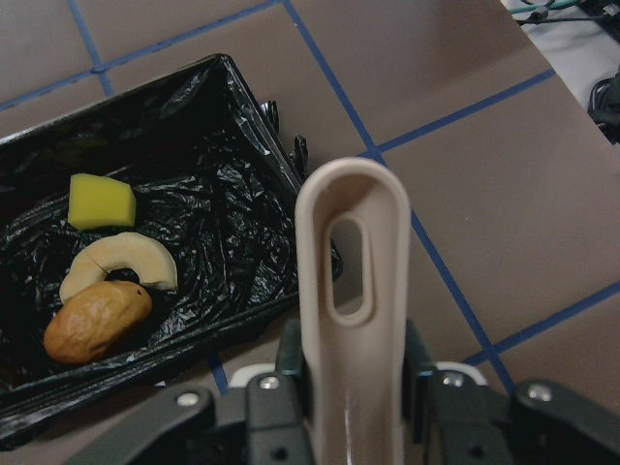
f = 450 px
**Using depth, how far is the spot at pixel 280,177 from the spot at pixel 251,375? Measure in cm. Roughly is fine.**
30 centimetres

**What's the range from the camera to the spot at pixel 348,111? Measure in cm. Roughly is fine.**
51 centimetres

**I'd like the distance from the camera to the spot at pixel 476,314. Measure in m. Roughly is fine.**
0.44 metres

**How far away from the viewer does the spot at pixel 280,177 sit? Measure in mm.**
403 millimetres

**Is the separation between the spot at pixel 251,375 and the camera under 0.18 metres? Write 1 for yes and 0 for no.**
1

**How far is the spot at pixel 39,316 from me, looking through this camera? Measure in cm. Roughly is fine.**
43 centimetres

